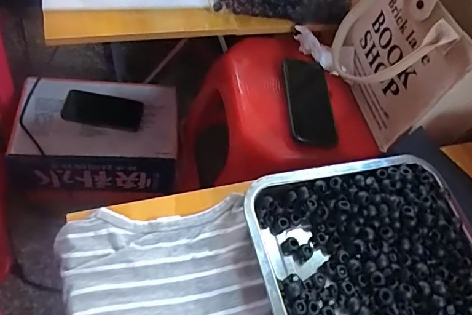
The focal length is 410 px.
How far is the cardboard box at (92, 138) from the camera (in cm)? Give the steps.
Edge pixels: (9, 138), (177, 138)
True size ≈ 37.0 cm
Apparent size = 177 - 9 = 168 px
Distance = focal length × true size / apparent size = 410 × 37.0 / 168 = 90.3 cm
